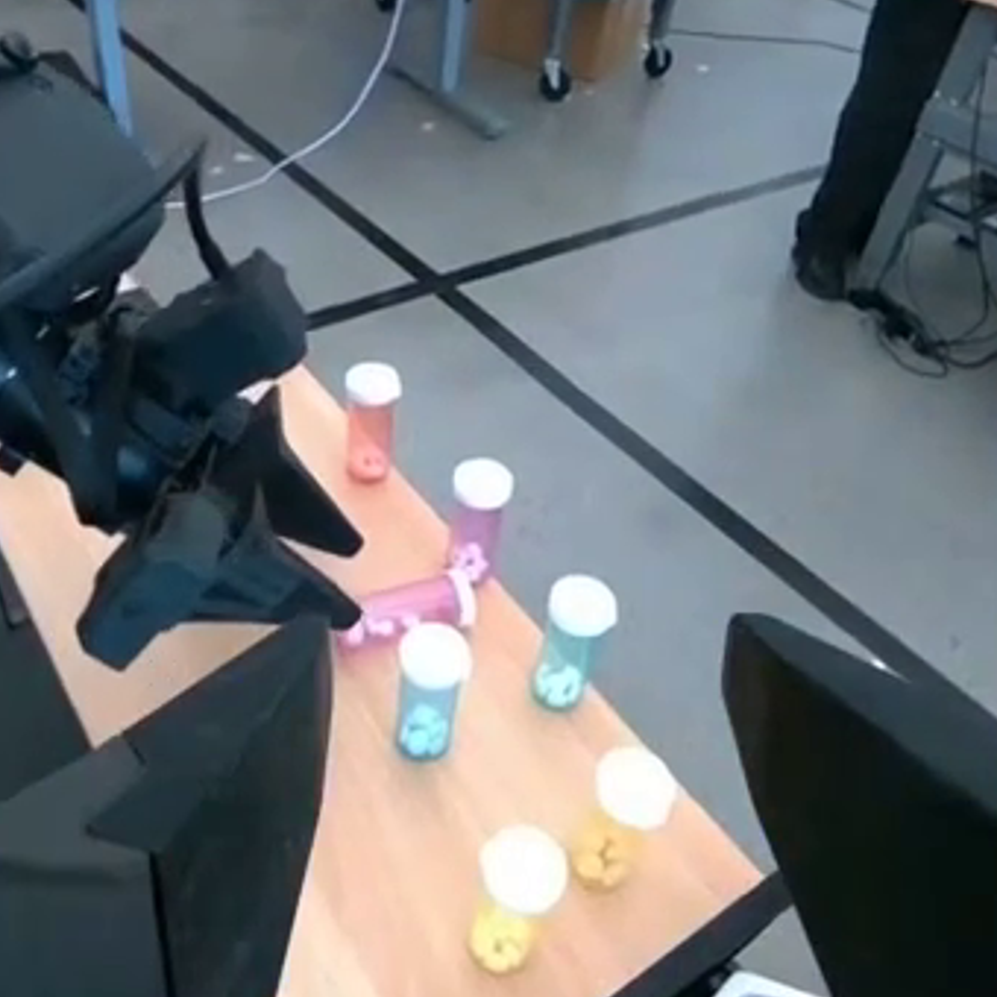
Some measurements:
Tell me how wide the white cap @ (526, 860) is.
=> 27 mm
